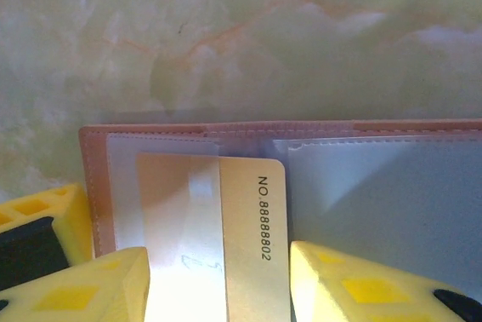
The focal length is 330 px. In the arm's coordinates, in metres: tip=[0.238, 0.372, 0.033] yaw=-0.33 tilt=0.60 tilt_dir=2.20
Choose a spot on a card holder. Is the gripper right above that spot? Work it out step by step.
Card holder: at (295, 130)
Going straight down, the gripper lands at: (248, 232)
Gap right in the picture ≈ 0.016 m
Gap up in the picture ≈ 0.035 m
Picture right, in the arm's axes = (cos(yaw), sin(yaw)) = (cos(-0.33), sin(-0.33)) = (0.946, -0.324)
Picture up, in the arm's axes = (-sin(yaw), cos(yaw)) = (0.324, 0.946)
Move = gap right · picture right + gap up · picture up = 0.016 · (0.946, -0.324) + 0.035 · (0.324, 0.946) = (0.026, 0.028) m
Goal = tip + move = (0.238, 0.372) + (0.026, 0.028) = (0.264, 0.400) m
Distance to move = √(0.026² + 0.028²) = 0.038 m
Lined up (within 0.02 m)? 0.038 ≥ 0.02, so no
